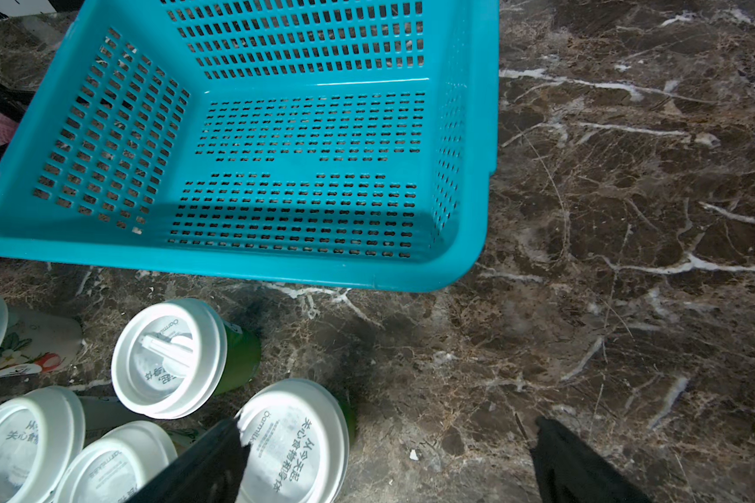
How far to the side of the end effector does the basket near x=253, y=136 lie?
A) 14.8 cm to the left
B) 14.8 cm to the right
A
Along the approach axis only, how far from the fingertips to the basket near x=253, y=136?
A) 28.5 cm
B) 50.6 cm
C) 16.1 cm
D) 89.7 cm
A
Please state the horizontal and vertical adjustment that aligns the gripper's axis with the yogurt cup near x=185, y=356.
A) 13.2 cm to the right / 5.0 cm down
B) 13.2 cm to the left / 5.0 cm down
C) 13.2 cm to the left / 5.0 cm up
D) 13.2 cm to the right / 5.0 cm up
B
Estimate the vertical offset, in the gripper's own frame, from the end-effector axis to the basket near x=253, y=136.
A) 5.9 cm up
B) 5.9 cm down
A
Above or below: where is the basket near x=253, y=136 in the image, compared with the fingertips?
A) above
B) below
A
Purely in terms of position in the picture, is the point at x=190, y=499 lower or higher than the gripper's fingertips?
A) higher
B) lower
B
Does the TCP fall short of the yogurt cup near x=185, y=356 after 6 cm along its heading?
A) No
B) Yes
B
